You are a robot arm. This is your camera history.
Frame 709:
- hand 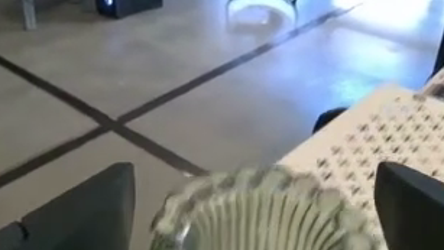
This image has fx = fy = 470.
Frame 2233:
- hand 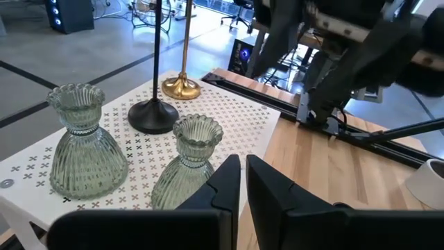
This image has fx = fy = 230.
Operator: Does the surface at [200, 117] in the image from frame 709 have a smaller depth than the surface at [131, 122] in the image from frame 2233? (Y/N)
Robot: N.
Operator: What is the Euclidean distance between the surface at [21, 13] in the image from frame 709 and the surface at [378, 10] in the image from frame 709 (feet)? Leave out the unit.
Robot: 8.8
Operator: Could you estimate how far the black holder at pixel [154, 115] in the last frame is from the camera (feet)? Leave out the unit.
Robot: 1.0
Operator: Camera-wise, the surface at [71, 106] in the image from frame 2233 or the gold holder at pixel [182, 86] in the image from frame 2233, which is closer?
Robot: surface at [71, 106] in the image from frame 2233
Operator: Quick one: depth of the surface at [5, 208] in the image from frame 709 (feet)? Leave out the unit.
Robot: 5.5
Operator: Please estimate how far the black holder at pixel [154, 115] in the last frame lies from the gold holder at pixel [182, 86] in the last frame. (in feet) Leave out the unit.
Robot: 0.3
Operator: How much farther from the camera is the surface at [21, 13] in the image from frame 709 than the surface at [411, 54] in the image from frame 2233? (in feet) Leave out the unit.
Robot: 10.7
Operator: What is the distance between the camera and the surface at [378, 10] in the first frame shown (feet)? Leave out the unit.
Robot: 11.7
